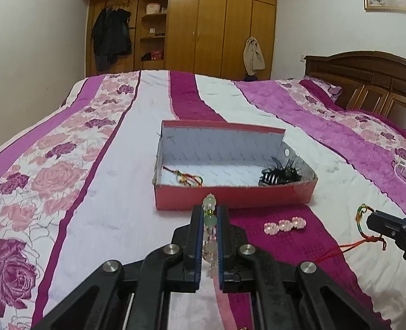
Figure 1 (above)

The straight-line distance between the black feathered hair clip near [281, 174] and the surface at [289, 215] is 7.6 cm.
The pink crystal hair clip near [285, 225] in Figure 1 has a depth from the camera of 25.0 cm.
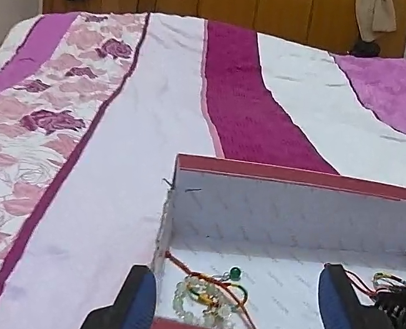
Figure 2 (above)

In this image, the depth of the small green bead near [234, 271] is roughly 32.1 cm.
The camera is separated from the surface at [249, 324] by 27.3 cm.
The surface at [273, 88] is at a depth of 101.6 cm.
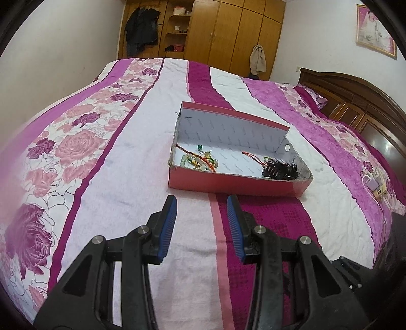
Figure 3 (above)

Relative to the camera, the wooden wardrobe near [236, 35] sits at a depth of 187.4 cm.
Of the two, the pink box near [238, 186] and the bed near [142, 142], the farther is the bed.
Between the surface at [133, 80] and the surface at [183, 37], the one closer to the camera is the surface at [133, 80].
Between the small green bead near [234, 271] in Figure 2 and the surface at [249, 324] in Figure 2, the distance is 5.7 cm.
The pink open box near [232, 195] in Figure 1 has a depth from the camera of 26.8 cm.
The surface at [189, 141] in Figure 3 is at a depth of 34.2 cm.
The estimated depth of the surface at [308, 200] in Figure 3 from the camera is 25.7 cm.
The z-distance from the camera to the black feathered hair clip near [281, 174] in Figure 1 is 32.1 cm.
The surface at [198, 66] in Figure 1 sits 242.3 cm from the camera.
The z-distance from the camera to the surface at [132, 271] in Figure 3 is 4.7 cm.
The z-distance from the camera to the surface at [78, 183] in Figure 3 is 19.1 cm.
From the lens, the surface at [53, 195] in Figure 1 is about 26.3 cm away.
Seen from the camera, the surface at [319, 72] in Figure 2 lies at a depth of 114.7 cm.
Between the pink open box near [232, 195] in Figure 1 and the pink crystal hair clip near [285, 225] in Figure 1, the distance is 8.9 cm.
